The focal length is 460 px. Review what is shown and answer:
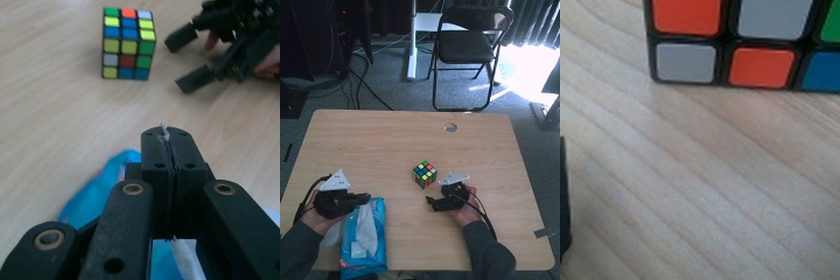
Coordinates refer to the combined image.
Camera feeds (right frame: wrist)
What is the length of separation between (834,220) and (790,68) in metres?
0.038

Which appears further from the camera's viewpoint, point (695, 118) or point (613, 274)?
point (695, 118)

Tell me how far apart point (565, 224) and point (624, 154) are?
0.081ft

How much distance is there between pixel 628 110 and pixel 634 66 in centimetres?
1.5

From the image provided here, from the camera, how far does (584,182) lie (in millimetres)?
109

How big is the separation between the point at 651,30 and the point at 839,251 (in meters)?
0.065

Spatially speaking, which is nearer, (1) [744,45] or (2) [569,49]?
(1) [744,45]

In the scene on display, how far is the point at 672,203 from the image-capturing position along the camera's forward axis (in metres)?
0.107

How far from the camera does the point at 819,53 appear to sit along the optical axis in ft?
0.355

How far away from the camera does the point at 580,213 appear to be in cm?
10.5

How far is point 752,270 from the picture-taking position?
9.9 centimetres

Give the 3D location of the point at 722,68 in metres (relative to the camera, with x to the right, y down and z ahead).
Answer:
(0.006, -0.018, 0.115)

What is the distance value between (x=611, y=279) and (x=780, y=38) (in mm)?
65

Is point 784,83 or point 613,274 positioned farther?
point 784,83

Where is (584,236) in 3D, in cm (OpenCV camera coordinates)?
(-2.6, 2.2, 10.2)

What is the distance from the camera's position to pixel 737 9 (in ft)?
0.320

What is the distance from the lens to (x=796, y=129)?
0.118 metres

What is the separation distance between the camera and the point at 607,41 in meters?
0.130

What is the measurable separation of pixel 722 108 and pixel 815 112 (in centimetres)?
2.4

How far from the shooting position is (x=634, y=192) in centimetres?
10.8

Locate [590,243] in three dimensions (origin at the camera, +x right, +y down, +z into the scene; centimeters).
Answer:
(-2.5, 2.3, 10.1)
